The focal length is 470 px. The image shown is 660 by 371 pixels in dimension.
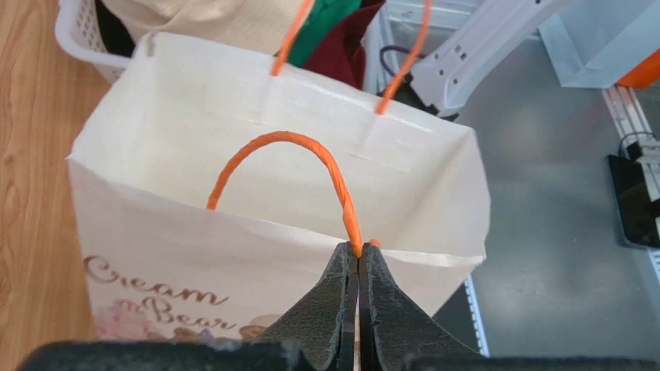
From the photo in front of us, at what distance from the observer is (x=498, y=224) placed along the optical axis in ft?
2.18

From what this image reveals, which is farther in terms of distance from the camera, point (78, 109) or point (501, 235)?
point (501, 235)

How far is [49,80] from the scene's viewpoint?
0.59 m

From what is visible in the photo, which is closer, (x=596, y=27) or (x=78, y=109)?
(x=78, y=109)

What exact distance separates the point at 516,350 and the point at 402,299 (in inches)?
22.39

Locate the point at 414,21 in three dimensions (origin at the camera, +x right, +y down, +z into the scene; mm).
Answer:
(144, -276, 797)

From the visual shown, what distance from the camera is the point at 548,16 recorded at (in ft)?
1.43

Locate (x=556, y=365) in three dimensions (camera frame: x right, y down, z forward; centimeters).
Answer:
(1.5, 1.2, 3.1)

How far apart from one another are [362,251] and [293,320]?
52mm

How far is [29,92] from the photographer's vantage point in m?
0.57

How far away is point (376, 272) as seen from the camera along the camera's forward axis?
0.376 ft

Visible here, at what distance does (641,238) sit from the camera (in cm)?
71.9

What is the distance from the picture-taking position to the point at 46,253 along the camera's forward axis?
0.50 meters

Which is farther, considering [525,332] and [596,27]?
[596,27]

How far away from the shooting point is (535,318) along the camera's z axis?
24.09 inches

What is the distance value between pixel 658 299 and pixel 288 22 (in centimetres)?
66.9

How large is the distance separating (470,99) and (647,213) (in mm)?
352

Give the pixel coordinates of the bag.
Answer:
(215, 162)
